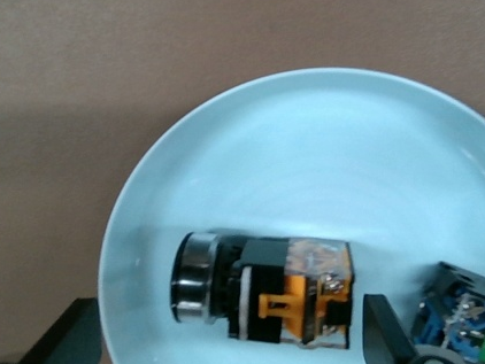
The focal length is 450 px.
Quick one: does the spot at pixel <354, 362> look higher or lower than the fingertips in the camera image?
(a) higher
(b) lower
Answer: b
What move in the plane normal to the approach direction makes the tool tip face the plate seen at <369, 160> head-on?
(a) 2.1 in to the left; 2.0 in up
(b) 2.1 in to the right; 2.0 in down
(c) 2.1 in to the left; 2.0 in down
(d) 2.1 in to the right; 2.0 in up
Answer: d
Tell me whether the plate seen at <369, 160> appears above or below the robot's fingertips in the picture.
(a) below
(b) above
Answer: b
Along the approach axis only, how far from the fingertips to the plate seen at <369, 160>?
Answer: 0.8 in
